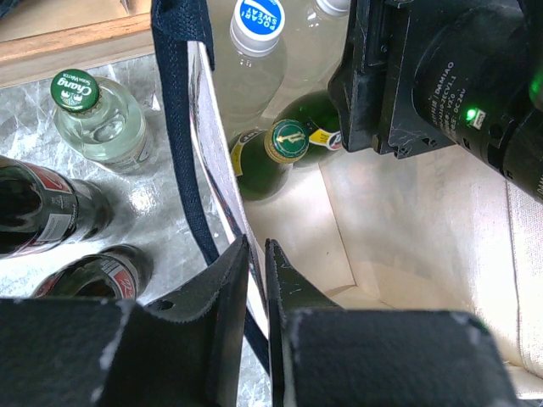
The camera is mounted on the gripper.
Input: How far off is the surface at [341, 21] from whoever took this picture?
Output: Around 23.2 centimetres.
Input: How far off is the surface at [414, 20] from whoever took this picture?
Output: Around 13.6 centimetres.
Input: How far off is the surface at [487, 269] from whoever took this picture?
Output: Around 21.0 centimetres.
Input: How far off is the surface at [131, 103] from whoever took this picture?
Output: Around 25.7 centimetres.
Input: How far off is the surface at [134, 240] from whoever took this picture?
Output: Around 36.4 centimetres.
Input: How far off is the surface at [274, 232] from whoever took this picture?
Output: Around 39.9 centimetres.
